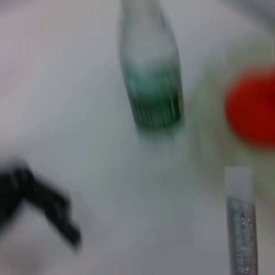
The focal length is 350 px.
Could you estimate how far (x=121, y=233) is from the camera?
357 millimetres

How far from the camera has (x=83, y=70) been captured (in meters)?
0.550

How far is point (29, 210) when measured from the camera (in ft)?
1.299

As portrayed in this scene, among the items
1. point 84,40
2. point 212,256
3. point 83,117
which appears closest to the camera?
point 212,256

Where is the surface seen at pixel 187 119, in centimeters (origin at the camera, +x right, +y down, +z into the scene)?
(6.5, -2.3, 44.4)

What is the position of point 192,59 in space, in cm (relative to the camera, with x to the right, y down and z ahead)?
(8.3, -11.9, 52.3)

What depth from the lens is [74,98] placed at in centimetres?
50.9

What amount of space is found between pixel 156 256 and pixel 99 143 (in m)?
0.168

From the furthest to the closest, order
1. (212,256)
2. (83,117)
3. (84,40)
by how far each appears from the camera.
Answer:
(84,40), (83,117), (212,256)

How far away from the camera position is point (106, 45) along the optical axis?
23.01 inches

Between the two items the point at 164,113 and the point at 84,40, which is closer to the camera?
the point at 164,113

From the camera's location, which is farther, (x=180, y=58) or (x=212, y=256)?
(x=180, y=58)

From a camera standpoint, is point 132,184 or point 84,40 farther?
point 84,40

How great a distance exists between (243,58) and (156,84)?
139 millimetres

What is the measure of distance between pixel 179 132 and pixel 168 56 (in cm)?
12.8

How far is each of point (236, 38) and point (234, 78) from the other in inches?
6.05

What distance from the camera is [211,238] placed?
336mm

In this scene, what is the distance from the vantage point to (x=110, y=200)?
0.386 m

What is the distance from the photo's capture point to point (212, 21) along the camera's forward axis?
22.71 inches

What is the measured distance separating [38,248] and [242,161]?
233 millimetres

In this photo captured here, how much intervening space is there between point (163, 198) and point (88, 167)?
0.103 meters

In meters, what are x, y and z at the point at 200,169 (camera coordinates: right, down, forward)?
(0.071, 0.037, 0.391)

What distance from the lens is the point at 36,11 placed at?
0.696 m
